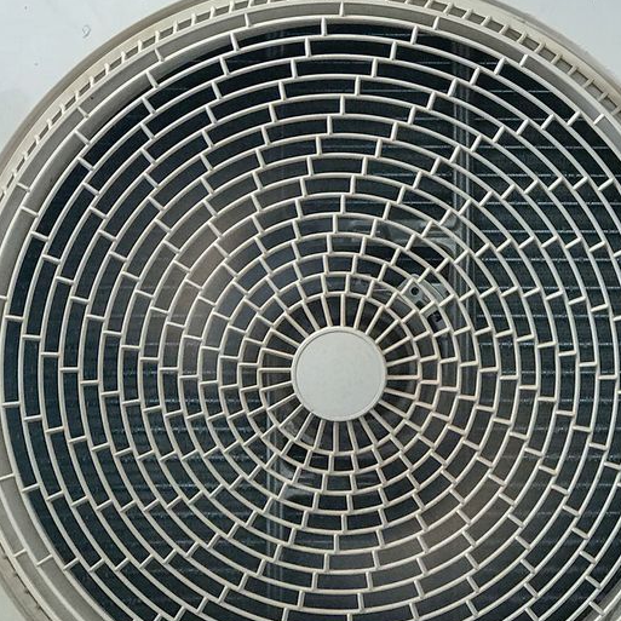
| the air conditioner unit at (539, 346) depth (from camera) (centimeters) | 113.9 |
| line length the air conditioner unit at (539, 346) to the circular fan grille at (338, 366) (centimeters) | 12.7 |
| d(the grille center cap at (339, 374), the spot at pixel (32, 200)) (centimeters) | 23.0 |
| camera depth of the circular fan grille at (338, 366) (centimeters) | 112.1 |
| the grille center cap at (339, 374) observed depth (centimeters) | 112.1 |
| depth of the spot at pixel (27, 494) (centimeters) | 115.6 |
